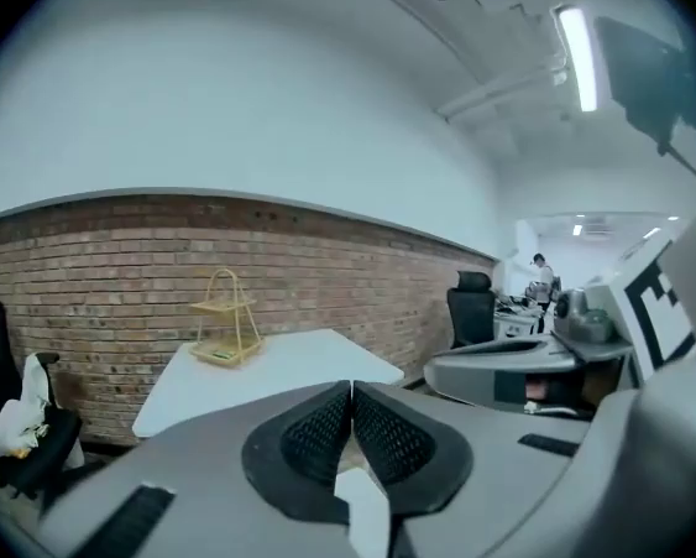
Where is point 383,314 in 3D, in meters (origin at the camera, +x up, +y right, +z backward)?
(-0.258, 0.259, -1.314)

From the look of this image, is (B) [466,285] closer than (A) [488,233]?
Yes

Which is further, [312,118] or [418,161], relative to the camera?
[418,161]

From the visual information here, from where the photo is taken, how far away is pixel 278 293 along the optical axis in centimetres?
93.0

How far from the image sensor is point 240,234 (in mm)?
819

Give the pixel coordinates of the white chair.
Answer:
[370, 507]

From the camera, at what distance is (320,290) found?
1.054 meters

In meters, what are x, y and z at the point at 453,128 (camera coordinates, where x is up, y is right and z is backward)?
(1.605, 1.093, -1.528)

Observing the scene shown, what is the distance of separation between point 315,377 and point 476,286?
143.3cm

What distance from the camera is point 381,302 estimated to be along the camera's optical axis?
4.254 ft

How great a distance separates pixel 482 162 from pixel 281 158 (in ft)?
8.362

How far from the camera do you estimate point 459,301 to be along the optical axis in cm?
136.1

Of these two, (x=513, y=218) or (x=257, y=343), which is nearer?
(x=257, y=343)

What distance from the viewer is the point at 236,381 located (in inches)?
19.01

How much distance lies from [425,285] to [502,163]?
2719 mm

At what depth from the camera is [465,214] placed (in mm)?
1654

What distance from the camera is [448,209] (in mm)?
1479

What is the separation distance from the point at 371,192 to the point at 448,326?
5.180ft

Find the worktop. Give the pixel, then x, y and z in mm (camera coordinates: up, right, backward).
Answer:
[273, 369], at (-314, -261, -587)
